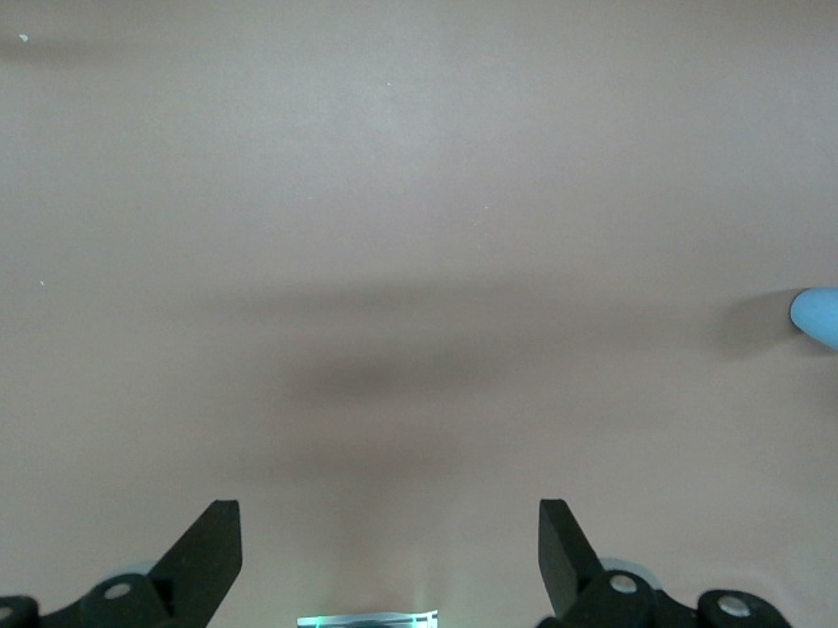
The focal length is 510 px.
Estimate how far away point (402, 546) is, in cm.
69.1
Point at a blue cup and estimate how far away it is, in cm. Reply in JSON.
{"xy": [819, 315], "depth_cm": 59.4}
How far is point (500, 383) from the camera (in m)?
0.634
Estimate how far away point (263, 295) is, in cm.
58.4
